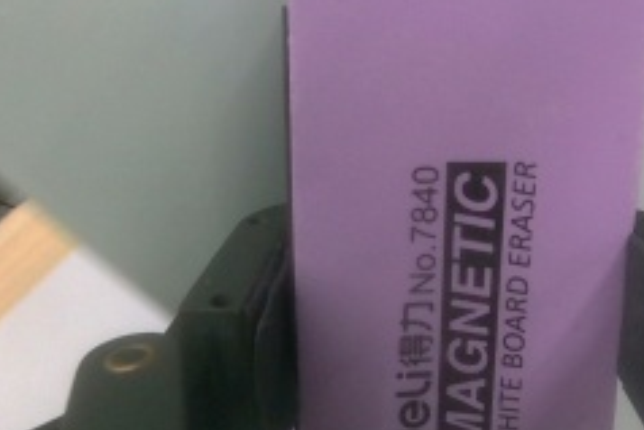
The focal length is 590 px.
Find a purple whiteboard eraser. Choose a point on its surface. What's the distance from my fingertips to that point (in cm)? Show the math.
Where the fingertips would meet: at (442, 250), depth ≈ 11.4 cm
Purple whiteboard eraser: at (474, 20), depth ≈ 7.5 cm
Ahead = object depth − fingertip depth = 7.5 − 11.4 = -3.9 cm
Right of the fingertips ≈ 0.1 cm
Down from the fingertips ≈ -3.2 cm
Distance = √(ahead² + right² + down²) = √((-3.9)² + 0.1² + (-3.2)²) = 5.0 cm
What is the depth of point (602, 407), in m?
0.083
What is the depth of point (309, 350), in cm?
7.8
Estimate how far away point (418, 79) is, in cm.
7.5
